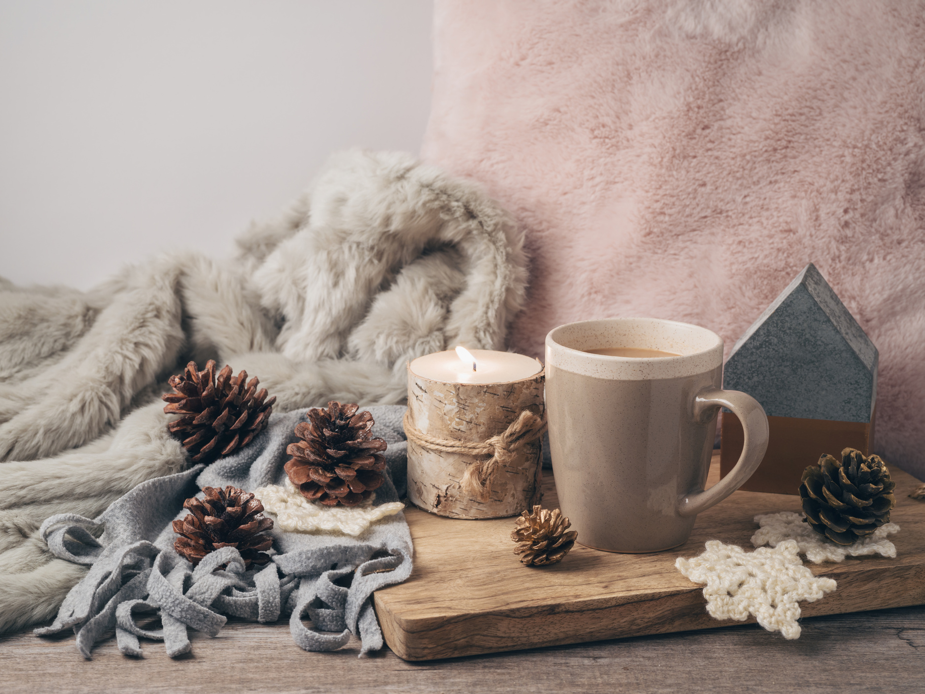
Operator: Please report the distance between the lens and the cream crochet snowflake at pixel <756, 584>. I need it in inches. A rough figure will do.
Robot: Its depth is about 16 inches.
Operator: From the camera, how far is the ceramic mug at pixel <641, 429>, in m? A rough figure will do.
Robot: Its depth is about 0.43 metres.
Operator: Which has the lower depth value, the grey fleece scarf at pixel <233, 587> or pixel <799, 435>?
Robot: Should be the grey fleece scarf at pixel <233, 587>.
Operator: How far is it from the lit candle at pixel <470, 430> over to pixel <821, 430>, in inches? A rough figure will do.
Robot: About 8 inches, straight-line.
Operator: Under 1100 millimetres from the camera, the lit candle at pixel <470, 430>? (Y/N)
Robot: Y
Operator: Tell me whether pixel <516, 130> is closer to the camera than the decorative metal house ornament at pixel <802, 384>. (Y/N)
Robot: N
